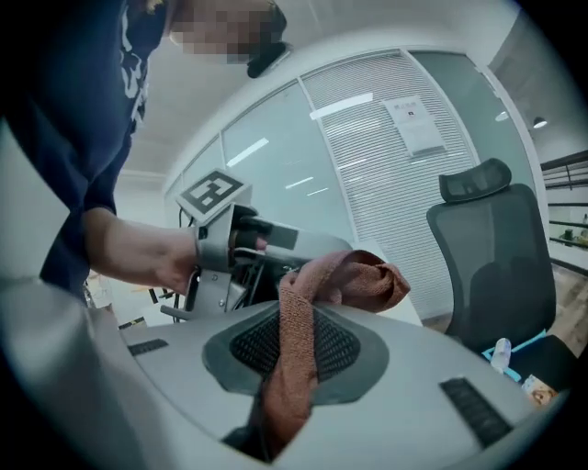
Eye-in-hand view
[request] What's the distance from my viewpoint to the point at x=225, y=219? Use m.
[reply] 0.116 m.
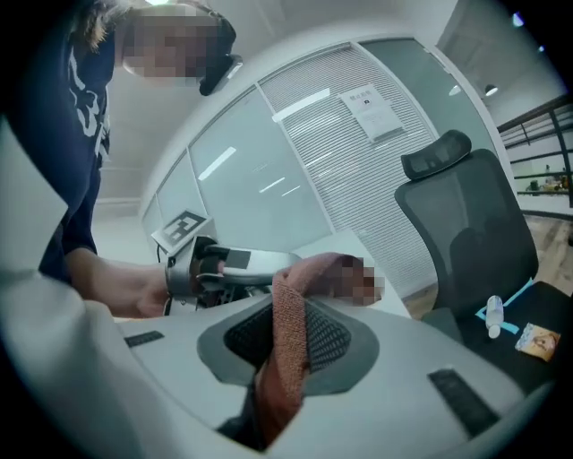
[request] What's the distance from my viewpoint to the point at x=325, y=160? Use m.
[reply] 0.922 m.
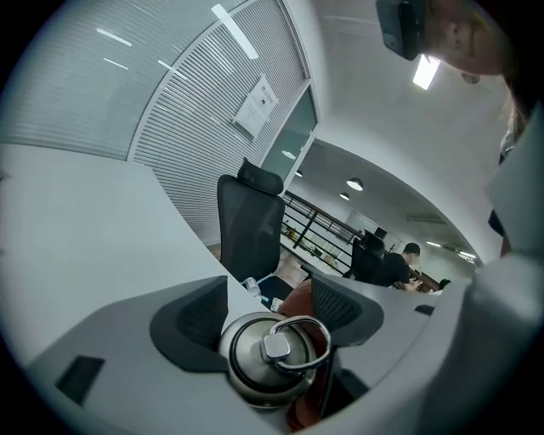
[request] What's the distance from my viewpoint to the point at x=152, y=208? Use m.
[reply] 0.291 m.
